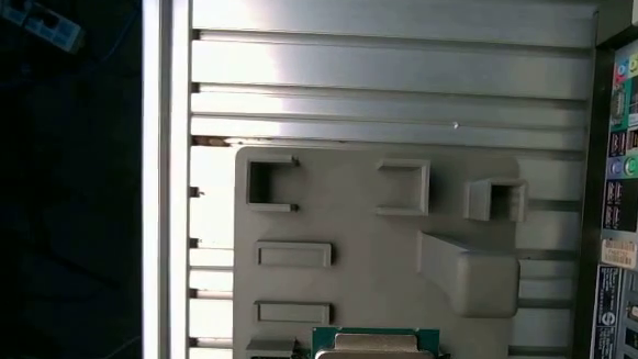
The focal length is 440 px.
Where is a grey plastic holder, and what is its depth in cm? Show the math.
Position in the image: (481, 202)
Edge pixels: (465, 199), (526, 199)
Apparent span = 526 - 465 = 61 px
Physical span ≈ 4.6 cm
Distance = focal length * physical span / apparent span = 440 * 4.6 / 61 = 33.2 cm
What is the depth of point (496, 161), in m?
0.34
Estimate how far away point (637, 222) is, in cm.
28.8
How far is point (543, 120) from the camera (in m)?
0.34
